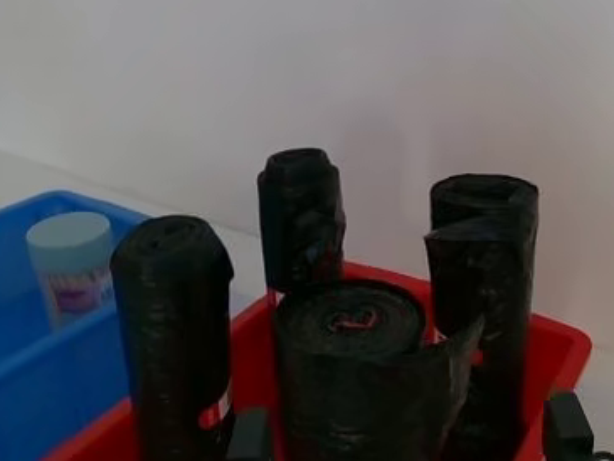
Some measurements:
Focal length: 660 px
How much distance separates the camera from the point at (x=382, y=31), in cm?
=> 45.1cm
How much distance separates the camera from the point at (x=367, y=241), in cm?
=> 53.6cm
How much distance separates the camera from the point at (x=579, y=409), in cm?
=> 14.7cm
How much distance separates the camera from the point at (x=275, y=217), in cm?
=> 32.6cm
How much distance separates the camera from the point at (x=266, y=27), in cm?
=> 51.1cm
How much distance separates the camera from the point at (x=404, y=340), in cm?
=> 19.1cm
